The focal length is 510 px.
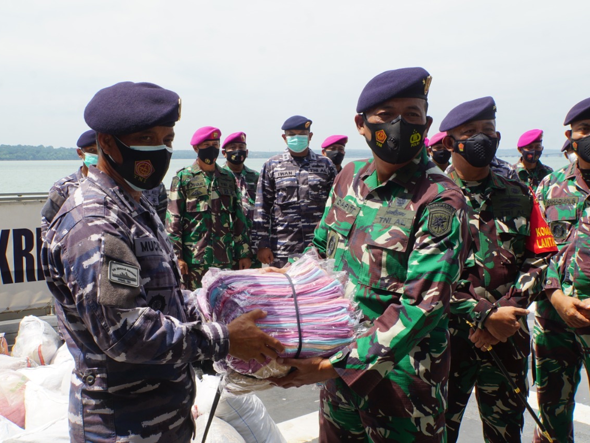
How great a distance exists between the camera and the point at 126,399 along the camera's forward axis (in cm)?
168

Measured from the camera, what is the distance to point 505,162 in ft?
20.7

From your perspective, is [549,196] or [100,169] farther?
[549,196]

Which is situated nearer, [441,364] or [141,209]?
[141,209]

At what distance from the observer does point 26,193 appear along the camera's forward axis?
5765 mm

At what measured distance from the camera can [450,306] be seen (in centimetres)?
280

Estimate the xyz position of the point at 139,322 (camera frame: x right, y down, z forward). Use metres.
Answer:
(-0.47, 0.31, 1.54)

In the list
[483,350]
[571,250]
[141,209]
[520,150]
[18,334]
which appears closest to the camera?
[141,209]

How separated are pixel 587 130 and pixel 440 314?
2223mm

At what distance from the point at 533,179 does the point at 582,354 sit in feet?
19.8

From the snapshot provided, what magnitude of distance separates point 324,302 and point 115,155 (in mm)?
933

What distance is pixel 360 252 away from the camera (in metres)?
2.22

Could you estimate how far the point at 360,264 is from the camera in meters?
2.21

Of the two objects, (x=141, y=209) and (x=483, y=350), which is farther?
(x=483, y=350)

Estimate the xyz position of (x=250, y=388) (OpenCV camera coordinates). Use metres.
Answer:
(-0.17, 0.65, 1.99)

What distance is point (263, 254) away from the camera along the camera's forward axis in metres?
5.94

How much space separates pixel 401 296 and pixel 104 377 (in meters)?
1.12

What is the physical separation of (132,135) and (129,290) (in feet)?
1.82

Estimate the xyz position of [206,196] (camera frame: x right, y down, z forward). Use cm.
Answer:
(-100, -28, 577)

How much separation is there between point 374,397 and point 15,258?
4742mm

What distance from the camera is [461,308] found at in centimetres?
277

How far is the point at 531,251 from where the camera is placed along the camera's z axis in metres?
2.87

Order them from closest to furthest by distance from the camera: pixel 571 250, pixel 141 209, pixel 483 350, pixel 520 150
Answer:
pixel 141 209
pixel 483 350
pixel 571 250
pixel 520 150
